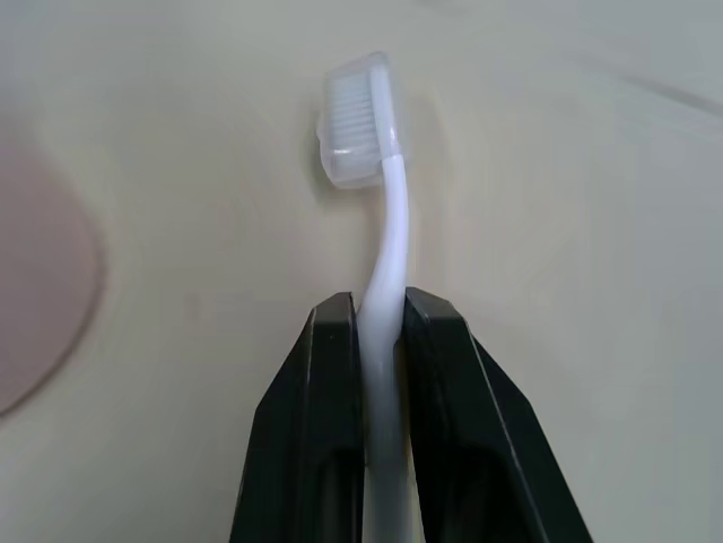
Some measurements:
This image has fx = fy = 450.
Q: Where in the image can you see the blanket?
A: No blanket in view.
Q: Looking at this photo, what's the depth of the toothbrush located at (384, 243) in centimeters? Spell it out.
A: Ten centimetres.
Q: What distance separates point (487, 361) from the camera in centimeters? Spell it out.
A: Seven centimetres.
